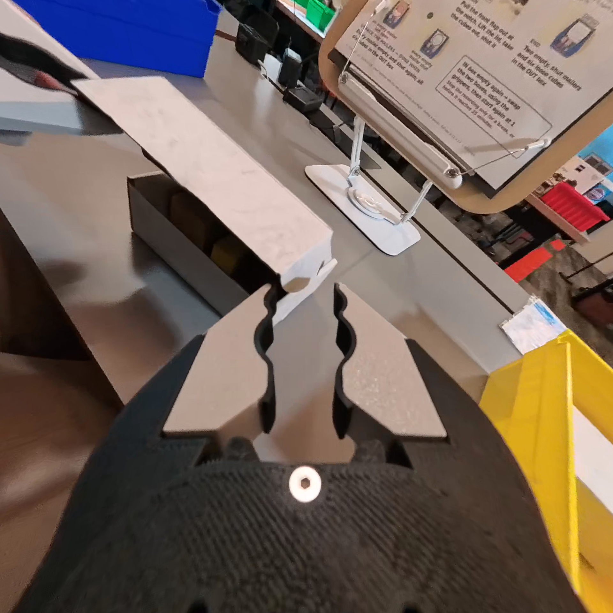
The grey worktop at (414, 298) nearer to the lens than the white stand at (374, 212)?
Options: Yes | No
Yes
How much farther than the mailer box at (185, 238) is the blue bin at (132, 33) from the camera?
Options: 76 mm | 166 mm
166 mm
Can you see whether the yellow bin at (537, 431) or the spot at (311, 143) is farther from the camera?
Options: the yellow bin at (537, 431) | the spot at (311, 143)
the spot at (311, 143)
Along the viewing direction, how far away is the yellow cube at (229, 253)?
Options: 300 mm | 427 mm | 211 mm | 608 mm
211 mm
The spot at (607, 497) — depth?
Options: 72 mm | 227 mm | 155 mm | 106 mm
227 mm
